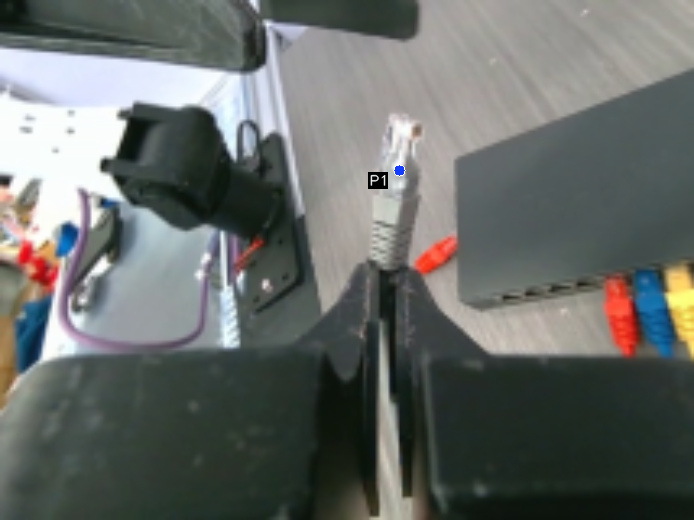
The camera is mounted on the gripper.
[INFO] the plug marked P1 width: 12 mm
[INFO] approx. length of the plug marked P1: 43 mm
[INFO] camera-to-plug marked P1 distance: 136 mm
